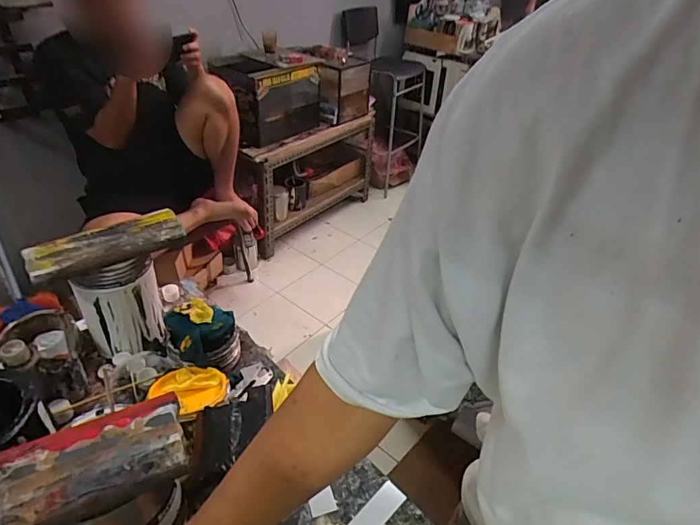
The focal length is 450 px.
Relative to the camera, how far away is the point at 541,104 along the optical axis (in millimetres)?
195

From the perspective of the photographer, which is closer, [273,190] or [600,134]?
[600,134]

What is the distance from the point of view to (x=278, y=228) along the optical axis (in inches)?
90.08

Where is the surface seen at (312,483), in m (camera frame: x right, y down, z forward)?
(-0.032, 0.192, 0.388)

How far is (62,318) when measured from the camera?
68.2 centimetres

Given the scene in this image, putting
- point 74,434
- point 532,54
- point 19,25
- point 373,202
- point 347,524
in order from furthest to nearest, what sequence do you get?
point 373,202 > point 19,25 > point 347,524 > point 74,434 > point 532,54

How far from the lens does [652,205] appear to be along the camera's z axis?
0.595 ft

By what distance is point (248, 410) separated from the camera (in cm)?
55.6

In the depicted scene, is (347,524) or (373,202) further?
(373,202)

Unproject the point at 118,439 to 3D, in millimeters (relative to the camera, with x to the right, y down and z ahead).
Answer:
(-211, 162, 408)

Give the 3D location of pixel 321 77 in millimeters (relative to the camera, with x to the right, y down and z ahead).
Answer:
(-146, -948, 2283)

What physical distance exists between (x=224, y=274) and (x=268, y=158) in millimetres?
593

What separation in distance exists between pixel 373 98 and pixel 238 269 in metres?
1.31

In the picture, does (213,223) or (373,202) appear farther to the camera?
(373,202)

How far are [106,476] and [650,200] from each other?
43.8cm

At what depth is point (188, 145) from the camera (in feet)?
5.83

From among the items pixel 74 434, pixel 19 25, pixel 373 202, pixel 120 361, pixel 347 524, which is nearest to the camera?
pixel 74 434

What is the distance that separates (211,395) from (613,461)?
0.50 meters

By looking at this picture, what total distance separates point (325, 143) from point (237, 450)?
2.02 meters

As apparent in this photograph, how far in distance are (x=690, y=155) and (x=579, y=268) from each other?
61 mm

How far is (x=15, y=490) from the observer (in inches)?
14.61

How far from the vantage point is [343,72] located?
2.38 meters

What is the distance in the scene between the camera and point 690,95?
169 mm
